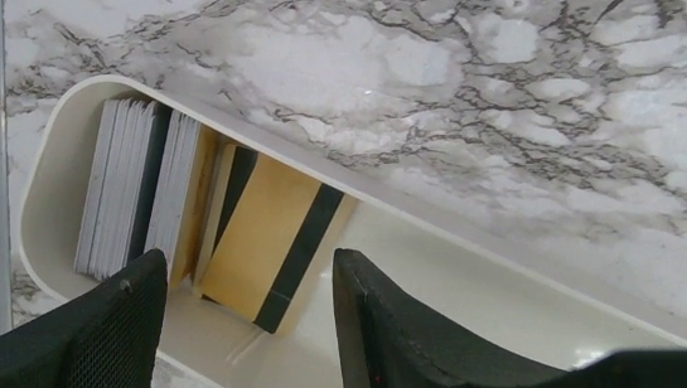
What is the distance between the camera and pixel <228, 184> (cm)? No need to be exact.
28 cm

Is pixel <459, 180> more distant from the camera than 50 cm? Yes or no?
No

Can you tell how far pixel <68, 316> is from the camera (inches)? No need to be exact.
4 in

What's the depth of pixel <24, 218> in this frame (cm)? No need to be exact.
23 cm

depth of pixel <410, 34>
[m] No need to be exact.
0.28 m

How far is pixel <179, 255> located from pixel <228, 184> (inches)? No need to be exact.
2 in

